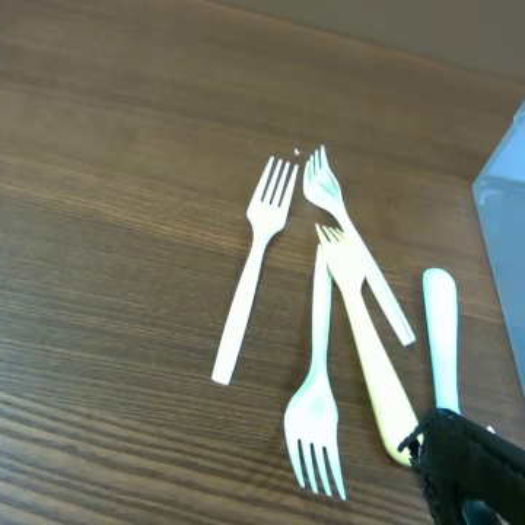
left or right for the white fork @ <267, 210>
It's right for the white fork @ <267, 210>.
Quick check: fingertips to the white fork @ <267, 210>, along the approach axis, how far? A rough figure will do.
About 23 cm, forward only.
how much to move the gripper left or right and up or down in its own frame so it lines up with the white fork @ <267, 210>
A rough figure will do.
The gripper should go 5 cm to the right and 4 cm down.
